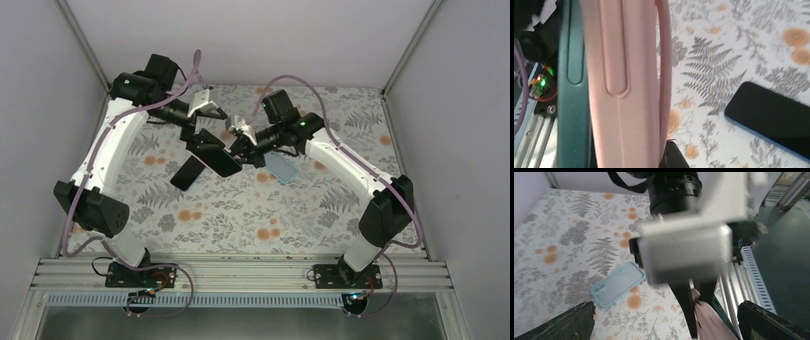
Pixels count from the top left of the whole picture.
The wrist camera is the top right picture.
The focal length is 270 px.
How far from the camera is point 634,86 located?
4.6cm

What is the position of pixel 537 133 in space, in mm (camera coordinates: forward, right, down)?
(427, -202, 79)

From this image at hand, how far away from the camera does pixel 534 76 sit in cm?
48.5

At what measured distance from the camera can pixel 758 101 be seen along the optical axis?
384mm

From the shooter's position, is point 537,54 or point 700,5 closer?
point 537,54

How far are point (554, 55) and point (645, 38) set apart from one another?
1.350 ft

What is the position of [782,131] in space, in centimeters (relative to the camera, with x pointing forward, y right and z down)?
(35.6, 15.4, 5.9)

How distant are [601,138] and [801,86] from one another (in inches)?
15.74

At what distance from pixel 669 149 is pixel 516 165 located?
15.76 inches

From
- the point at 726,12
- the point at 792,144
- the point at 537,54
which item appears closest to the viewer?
the point at 792,144

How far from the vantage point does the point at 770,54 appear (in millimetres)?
429

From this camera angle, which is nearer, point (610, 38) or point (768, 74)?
point (610, 38)

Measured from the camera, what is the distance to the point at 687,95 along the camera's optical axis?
418 millimetres

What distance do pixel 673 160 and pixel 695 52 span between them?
0.394 m

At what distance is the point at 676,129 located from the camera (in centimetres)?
39.1

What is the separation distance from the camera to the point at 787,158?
0.344 m

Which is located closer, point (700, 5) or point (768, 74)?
point (768, 74)

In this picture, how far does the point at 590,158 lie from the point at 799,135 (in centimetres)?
35.0

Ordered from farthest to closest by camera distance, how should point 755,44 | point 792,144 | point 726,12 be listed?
point 726,12 → point 755,44 → point 792,144

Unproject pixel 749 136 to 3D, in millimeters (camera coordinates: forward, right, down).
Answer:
(367, 116, 68)

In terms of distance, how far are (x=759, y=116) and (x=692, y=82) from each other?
11.1 centimetres

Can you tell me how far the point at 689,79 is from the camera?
43.4 cm

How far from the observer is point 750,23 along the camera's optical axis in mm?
472
